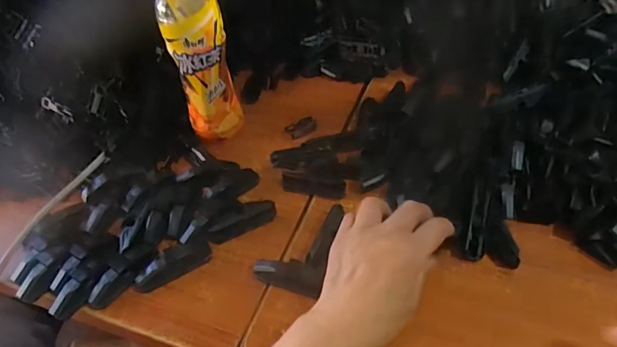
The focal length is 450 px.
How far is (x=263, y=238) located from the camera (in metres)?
0.468

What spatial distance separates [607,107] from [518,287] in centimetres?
23.4

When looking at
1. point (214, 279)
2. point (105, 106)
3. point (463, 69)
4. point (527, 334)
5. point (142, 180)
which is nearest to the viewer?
point (527, 334)

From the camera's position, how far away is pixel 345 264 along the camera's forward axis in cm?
36.8

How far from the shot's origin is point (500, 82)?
0.611 m

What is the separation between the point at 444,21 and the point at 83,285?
0.601 metres

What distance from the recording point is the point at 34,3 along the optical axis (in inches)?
24.72

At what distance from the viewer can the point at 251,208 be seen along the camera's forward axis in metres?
0.478

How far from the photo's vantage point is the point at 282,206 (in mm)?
498

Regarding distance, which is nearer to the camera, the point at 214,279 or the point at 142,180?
the point at 214,279

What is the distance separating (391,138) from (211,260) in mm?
239

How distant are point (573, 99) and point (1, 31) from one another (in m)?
0.740

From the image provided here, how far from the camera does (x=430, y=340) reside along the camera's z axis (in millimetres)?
369

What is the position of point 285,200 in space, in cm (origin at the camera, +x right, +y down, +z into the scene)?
(-2.5, 3.1, 50.4)

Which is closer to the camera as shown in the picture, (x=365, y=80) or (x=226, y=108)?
(x=226, y=108)

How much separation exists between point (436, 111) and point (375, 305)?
10.46 inches

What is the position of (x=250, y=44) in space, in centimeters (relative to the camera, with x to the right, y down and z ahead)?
(-9.0, -19.8, 69.2)

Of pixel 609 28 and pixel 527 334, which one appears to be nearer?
pixel 527 334

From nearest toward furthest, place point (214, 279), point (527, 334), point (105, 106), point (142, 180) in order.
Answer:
point (527, 334), point (214, 279), point (142, 180), point (105, 106)

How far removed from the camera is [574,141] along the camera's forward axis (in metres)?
0.465

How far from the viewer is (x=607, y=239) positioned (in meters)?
0.417

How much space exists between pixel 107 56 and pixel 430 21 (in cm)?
47.0

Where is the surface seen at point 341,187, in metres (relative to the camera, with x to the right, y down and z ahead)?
(0.036, 0.016, 0.494)
